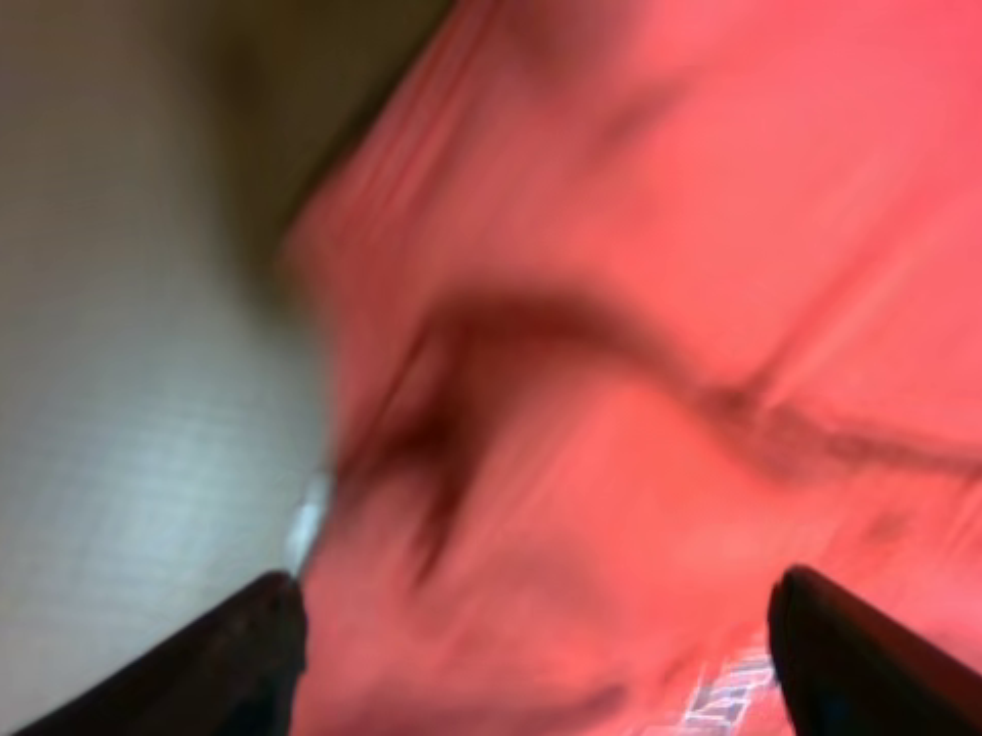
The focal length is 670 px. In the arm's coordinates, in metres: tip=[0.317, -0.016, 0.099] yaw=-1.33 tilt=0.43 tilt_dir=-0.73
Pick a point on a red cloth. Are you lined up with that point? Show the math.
Red cloth: pixel (741, 254)
Spot straight below the gripper: (402, 405)
Error right in the image ≈ 0.115 m
Error up in the image ≈ 0.043 m
Image right, in the arm's axes = (cos(yaw), sin(yaw)) = (cos(-1.33), sin(-1.33)) = (0.238, -0.971)
Image up, in the arm's axes = (-sin(yaw), cos(yaw)) = (0.971, 0.238)
Move = error right * image right + error up * image up = 0.115 * (0.238, -0.971) + 0.043 * (0.971, 0.238) = (0.069, -0.101) m
Goal = tip + move = (0.317, -0.016) + (0.069, -0.101) = (0.386, -0.117) m
Length of the move = sqrt(0.069^2 + (-0.101)^2) = 0.122 m
Lined up (within 0.02 m)? 0.122 >= 0.02, so no
